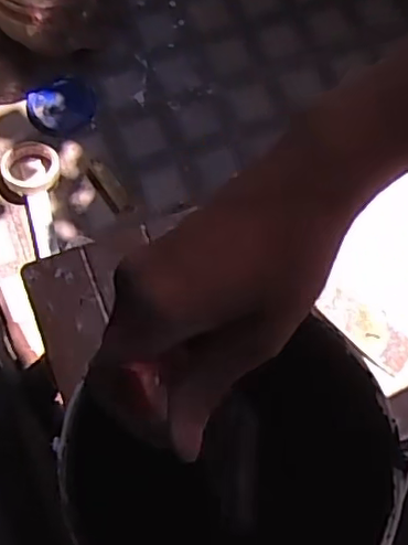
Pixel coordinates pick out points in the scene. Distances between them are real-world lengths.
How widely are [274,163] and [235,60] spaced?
3.145ft

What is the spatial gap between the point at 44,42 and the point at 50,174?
8.62 inches

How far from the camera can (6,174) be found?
105.2cm

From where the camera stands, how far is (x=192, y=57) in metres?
1.167

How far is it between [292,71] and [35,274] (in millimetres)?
763

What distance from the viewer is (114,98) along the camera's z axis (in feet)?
3.685

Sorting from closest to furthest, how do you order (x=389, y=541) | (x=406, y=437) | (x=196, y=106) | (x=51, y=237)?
1. (x=389, y=541)
2. (x=406, y=437)
3. (x=51, y=237)
4. (x=196, y=106)

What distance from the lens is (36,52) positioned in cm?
109.5

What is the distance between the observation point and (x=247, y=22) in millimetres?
1190

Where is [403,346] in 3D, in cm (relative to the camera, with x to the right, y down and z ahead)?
(16.9, 6.3, 57.0)

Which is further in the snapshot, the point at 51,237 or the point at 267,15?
the point at 267,15

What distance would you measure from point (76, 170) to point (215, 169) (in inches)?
9.10

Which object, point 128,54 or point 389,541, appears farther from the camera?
point 128,54

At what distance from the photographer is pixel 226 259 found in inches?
10.18

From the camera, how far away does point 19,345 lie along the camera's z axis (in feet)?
3.178

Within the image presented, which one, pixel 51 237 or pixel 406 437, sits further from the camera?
pixel 51 237

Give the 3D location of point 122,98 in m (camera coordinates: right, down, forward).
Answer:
(-0.140, -0.300, 1.126)

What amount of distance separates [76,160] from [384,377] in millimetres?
683

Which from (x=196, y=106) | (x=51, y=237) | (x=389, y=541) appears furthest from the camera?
(x=196, y=106)

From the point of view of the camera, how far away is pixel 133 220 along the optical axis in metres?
1.056

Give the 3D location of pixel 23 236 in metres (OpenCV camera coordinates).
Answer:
(-0.291, -0.058, 1.049)

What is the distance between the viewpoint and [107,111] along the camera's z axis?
43.88 inches

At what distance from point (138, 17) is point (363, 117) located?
39.55 inches
